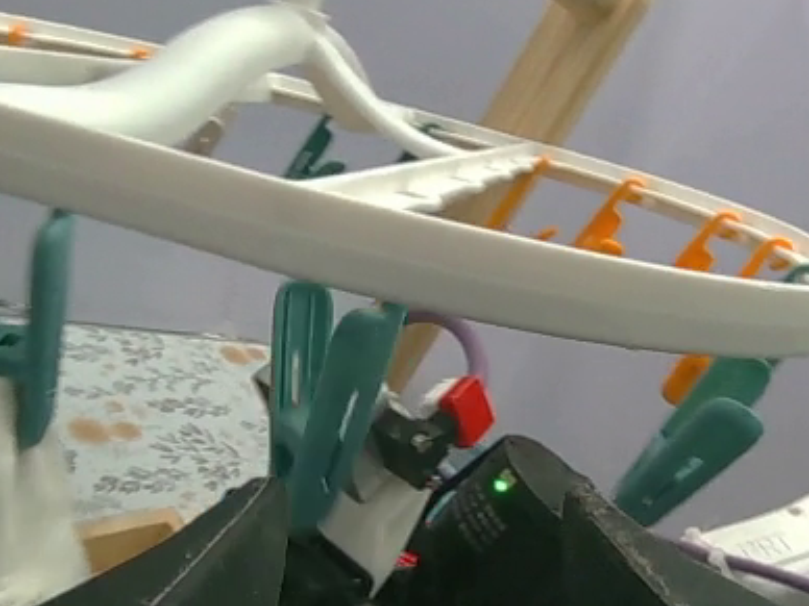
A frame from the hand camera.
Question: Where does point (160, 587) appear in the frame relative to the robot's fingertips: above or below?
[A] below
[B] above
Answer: [A] below

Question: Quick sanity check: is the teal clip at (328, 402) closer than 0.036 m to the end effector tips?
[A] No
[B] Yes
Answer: [A] No

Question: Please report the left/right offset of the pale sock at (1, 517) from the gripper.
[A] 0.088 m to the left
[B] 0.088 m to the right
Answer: [A] 0.088 m to the left

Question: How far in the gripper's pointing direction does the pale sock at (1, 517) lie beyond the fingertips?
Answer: 0.007 m

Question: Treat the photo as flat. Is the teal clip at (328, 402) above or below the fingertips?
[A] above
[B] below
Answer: [A] above

